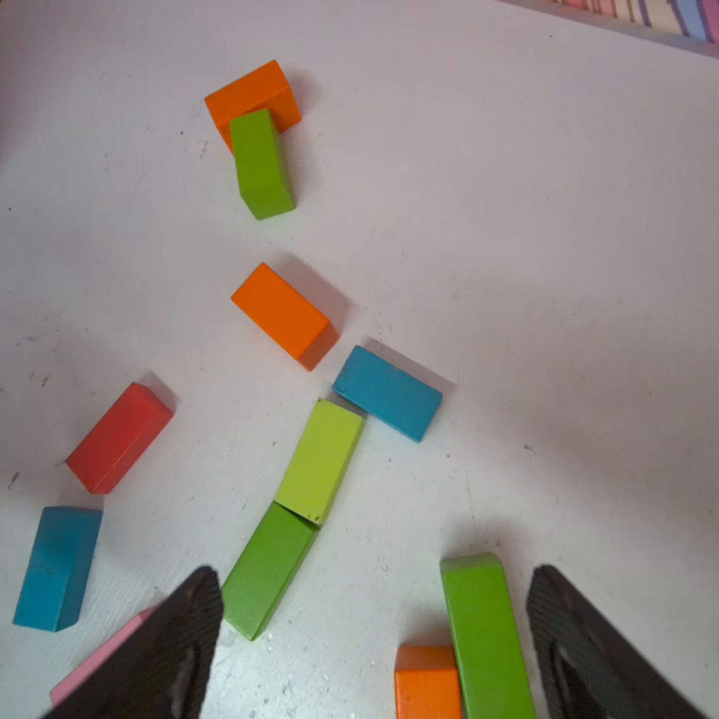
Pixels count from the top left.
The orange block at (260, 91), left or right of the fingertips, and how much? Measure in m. Taken left-right from the claw, the orange block at (260, 91) is located 0.087 m to the left.
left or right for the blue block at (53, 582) With the gripper as reference, the blue block at (53, 582) sits to the left.
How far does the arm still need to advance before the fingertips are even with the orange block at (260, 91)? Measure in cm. Moving straight along its axis, the tool tip reaches the level of the orange block at (260, 91) after 27.4 cm.
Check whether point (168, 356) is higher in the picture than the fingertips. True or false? True.
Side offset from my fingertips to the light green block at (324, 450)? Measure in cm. The left/right gap between the gripper fingers and the light green block at (324, 450) measures 3.3 cm to the left.
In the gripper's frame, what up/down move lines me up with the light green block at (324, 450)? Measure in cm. The up/down move of the end effector in its own frame that lines it up with the light green block at (324, 450) is 5.9 cm down.
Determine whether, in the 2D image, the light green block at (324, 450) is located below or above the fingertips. The light green block at (324, 450) appears above the fingertips in the 2D image.
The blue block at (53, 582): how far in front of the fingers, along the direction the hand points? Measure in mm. Along the tool axis, the blue block at (53, 582) sits beyond the tool tip by 88 mm.
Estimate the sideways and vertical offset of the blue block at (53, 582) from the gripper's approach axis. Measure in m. The in-plane displacement from the gripper axis to the blue block at (53, 582) amounts to 0.187 m to the left and 0.121 m down.
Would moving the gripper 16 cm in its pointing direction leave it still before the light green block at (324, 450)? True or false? false
